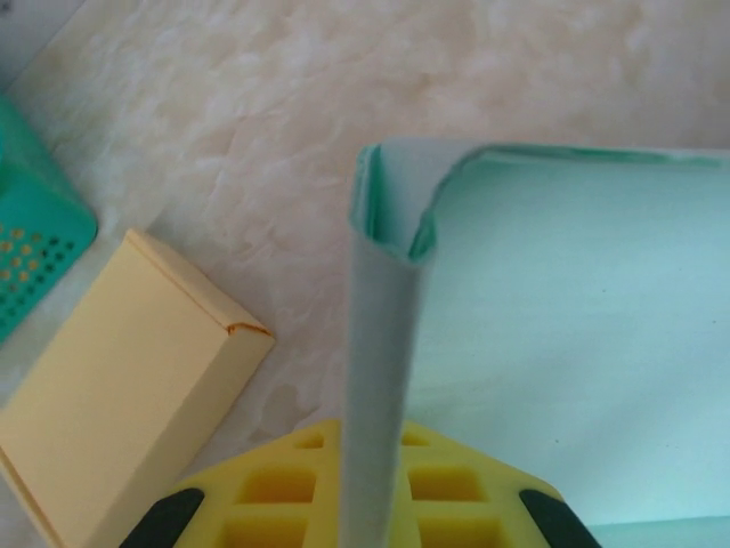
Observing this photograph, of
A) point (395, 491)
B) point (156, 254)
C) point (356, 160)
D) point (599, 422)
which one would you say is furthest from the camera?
point (356, 160)

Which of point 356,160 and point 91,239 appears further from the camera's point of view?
point 91,239

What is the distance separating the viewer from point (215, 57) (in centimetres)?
34.2

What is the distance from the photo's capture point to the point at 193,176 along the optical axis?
0.318m

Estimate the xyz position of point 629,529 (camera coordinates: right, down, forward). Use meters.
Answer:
(0.072, 0.066, 0.117)

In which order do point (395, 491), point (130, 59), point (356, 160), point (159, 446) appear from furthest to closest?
point (130, 59), point (356, 160), point (159, 446), point (395, 491)

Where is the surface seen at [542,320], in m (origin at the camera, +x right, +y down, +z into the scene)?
(0.036, 0.008, 0.087)

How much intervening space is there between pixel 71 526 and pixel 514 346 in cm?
25.3

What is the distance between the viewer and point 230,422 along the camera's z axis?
0.260 m

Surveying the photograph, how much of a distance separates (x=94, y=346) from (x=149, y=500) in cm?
9.2

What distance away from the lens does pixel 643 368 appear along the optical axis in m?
0.094

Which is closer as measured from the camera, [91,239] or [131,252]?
[131,252]

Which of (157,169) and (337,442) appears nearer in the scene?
(337,442)

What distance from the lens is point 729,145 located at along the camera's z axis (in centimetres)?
21.5

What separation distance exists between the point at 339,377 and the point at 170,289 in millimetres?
104

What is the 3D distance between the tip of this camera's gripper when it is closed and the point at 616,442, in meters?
0.060

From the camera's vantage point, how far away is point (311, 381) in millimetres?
251

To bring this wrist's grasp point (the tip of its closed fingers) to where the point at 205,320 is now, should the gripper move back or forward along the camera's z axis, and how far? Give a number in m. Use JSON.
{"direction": "forward", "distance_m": 0.139}

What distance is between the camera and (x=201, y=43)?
0.351 m

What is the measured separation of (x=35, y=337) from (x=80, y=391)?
4.54 inches

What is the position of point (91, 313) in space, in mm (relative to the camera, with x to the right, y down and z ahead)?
(-154, 21, 259)

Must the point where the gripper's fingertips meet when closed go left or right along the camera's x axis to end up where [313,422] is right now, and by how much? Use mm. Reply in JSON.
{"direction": "left", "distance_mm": 25}

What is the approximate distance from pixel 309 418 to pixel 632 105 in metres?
0.240

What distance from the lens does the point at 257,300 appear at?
275mm

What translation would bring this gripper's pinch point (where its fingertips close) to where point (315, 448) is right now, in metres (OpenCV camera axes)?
(-0.008, -0.004, -0.015)

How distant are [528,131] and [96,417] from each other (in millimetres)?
283

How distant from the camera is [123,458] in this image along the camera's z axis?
0.228 meters
